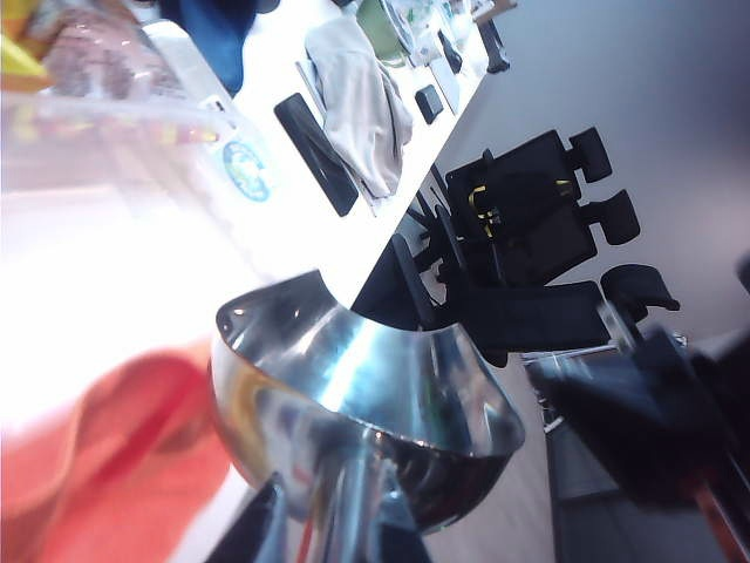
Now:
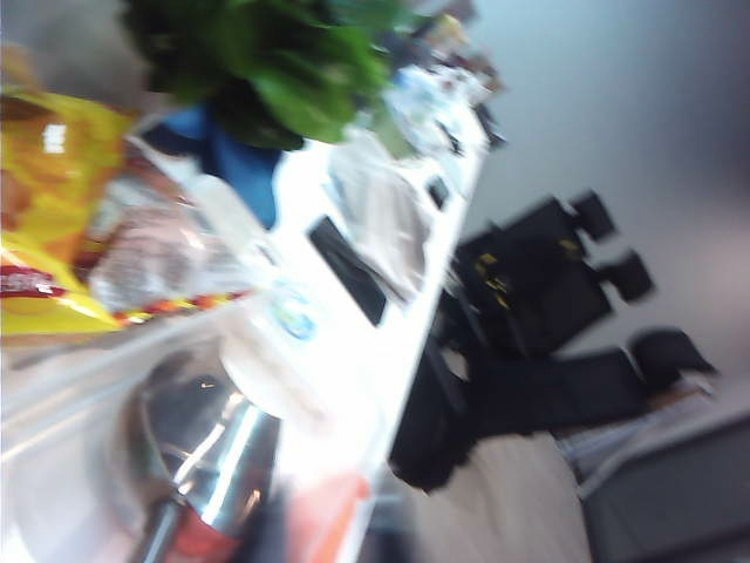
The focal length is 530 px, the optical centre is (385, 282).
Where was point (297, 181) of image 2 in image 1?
[269, 52]
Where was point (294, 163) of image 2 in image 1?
[268, 34]
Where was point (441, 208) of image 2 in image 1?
[431, 121]
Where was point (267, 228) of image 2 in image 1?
[230, 89]
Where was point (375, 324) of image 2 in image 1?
[341, 215]
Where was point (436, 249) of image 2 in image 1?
[417, 155]
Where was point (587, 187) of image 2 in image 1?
[590, 126]
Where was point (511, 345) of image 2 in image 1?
[490, 274]
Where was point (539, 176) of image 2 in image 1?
[541, 110]
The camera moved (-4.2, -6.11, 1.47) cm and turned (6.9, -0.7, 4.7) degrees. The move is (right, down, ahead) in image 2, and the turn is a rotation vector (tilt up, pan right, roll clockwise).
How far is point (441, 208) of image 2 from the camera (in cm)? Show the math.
Match in image 1: (431, 121)
Lens distortion: small
Without the rotation = (431, 121) rotated by (-6.9, 0.7, -4.7) degrees = (426, 185)
Shift in y = 185 − 208 = -23 px
Pixels from centre = 185 − 282 = -97 px
Depth = (focal length × move down − pixels from centre × move ahead) ÷ shift = (530 × (-6.11) − (-97) × 1.47) ÷ (-23) = (-3238.3 − (-142.59)) ÷ (-23) = -3095.71 ÷ (-23) = 134.6 cm
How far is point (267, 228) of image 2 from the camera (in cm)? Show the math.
Match in image 1: (230, 89)
Lens distortion: small
Without the rotation = (230, 89) rotated by (-6.9, 0.7, -4.7) degrees = (230, 171)
Shift in y = 171 − 228 = -57 px
Pixels from centre = 171 − 282 = -111 px
Depth = (focal length × move down − pixels from centre × move ahead) ÷ shift = (530 × (-6.11) − (-111) × 1.47) ÷ (-57) = (-3238.3 − (-163.17)) ÷ (-57) = -3075.13 ÷ (-57) = 53.9 cm
